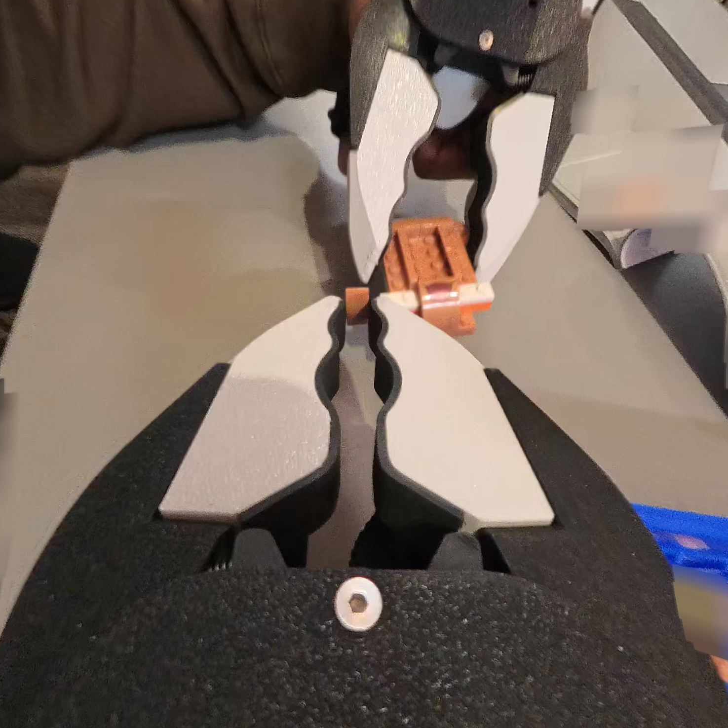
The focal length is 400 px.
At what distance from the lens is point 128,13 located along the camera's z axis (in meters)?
0.20

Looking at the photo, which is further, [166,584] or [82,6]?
[82,6]

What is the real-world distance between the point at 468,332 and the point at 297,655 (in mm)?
146

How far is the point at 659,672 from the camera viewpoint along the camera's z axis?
5.2 centimetres

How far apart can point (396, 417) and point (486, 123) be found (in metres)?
0.14

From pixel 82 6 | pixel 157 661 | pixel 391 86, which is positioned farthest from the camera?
pixel 82 6

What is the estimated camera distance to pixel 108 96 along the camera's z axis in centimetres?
22.0

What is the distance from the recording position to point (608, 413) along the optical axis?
23.6 centimetres

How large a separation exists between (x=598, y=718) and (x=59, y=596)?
0.217 ft

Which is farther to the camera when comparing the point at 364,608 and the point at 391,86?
the point at 391,86

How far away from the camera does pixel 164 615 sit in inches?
2.01

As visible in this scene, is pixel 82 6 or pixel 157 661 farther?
pixel 82 6

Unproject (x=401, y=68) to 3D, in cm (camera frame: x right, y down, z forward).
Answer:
(1.5, -12.0, 14.9)

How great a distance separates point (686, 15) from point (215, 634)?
0.82 meters

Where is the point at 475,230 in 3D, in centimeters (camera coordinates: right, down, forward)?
(5.2, -6.3, 18.0)

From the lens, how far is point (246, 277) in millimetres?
232

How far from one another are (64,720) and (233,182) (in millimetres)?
275

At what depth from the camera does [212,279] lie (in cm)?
22.8

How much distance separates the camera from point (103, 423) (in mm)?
188

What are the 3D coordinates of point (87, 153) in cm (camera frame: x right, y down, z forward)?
(-18.3, -14.0, 24.8)

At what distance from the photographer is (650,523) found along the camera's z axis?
5.72 inches

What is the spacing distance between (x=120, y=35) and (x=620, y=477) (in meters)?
0.36

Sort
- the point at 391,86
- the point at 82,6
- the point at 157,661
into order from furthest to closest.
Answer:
1. the point at 82,6
2. the point at 391,86
3. the point at 157,661
